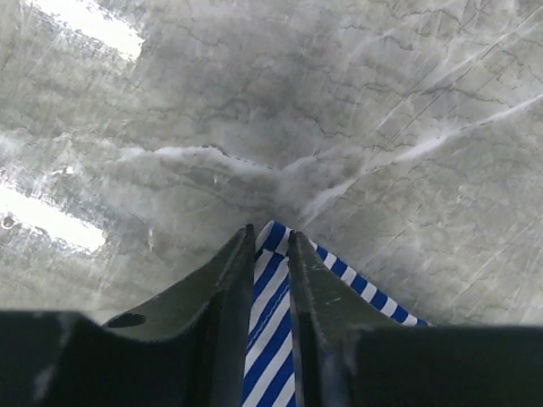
How far from the camera would you say the point at 166,215 is? Reply in plain English.

I'd say 0.147 m.

Looking at this photo, what's the depth of the point at 422,308? Reply in plain English.

Somewhere near 0.175 m.

what depth is the point at 134,133 at
Reply in plain English.

It's about 0.138 m away.

Work out how far the point at 356,263 is from the camera's viewpoint. Reply in plain English.

Its depth is about 0.164 m.

What's the 3D distance the point at 134,133 to the point at 75,297? Reply in plain English.

It's about 0.059 m.

Camera-to-point at 465,260 range? Reply in plain English.

Approximately 0.172 m.

So how far away from us is the point at 92,200 in this picture? Reply in plain English.

Looks like 0.142 m.

In the actual world, the point at 465,260 is how far from the point at 92,200? Reply in plain English.

Approximately 0.138 m.

